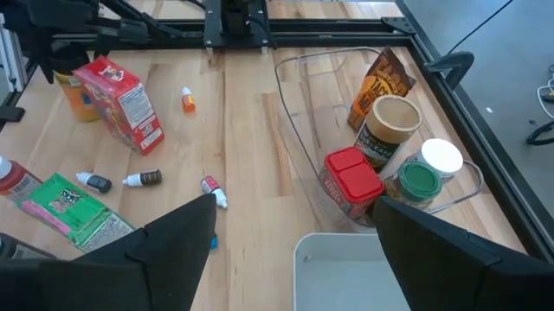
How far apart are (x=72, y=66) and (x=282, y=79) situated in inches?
12.68

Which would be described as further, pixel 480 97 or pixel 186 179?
pixel 480 97

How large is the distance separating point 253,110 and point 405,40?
0.376m

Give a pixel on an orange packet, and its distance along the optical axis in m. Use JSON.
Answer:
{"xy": [381, 82], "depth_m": 0.396}

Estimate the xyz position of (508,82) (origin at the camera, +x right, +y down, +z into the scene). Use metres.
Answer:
(1.612, -0.515, 1.918)

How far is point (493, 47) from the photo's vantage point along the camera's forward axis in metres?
2.149

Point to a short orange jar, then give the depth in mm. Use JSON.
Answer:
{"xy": [76, 102], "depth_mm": 405}

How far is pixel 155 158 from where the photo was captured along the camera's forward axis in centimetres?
40.8

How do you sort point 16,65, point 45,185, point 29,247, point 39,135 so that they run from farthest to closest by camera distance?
point 16,65 → point 39,135 → point 29,247 → point 45,185

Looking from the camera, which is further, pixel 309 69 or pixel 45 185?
pixel 309 69

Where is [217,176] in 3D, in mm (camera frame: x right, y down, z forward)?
(-81, 28, 398)

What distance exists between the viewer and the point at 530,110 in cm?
177.5

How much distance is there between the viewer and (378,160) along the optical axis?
1.187 feet

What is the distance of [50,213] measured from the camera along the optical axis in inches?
8.96

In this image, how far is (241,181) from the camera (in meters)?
0.396

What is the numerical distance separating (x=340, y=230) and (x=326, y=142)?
0.143 meters

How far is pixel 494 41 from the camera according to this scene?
2.196 metres

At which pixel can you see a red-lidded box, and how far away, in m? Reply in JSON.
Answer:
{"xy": [353, 177], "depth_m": 0.311}

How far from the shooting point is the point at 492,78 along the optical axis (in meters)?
1.933

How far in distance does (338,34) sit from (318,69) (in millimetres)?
112
